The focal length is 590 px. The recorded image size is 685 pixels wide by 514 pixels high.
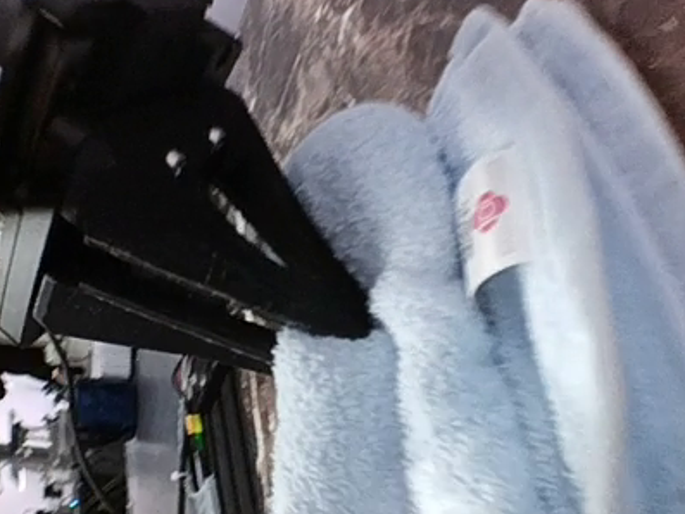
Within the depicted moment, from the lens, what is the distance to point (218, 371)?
373 mm

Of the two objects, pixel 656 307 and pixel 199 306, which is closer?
pixel 656 307

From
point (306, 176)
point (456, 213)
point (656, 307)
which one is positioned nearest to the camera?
point (656, 307)

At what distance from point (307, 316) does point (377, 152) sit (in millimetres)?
47

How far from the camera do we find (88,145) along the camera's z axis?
0.111 meters

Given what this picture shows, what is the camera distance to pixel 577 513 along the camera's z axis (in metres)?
0.093

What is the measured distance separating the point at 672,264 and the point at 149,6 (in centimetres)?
12.1

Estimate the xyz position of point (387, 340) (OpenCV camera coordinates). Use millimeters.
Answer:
(10, 19, 131)

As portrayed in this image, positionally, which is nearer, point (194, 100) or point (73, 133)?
point (73, 133)

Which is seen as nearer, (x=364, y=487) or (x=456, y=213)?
(x=364, y=487)

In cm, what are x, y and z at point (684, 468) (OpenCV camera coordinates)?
(6.0, 3.6, 8.7)

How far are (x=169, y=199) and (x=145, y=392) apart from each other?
0.611 metres

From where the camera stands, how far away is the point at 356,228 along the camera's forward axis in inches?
5.70

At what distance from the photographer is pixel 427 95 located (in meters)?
0.196

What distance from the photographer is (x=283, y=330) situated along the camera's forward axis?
13.8 centimetres

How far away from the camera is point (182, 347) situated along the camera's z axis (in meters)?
0.138

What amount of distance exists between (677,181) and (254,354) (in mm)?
101

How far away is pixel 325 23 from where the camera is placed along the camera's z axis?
294 mm

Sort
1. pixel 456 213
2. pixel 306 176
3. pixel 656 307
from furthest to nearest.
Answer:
pixel 306 176 > pixel 456 213 > pixel 656 307

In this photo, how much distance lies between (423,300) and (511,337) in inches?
0.83

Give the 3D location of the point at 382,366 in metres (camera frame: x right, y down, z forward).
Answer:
(0.009, 0.024, 0.128)

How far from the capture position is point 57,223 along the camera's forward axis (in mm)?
120

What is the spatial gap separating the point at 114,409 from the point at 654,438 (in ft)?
2.397
